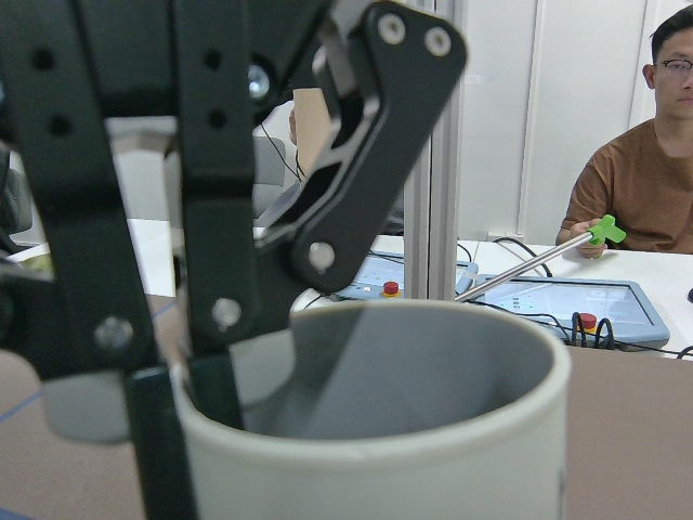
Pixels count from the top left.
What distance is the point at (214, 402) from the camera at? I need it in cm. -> around 9.1 centimeters
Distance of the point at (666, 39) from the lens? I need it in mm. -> around 1265 millimeters
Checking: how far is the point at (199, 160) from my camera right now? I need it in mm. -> around 81 millimeters
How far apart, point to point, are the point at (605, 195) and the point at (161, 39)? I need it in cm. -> around 155.4 centimeters
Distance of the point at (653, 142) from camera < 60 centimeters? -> no
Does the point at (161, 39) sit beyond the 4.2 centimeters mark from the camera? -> yes
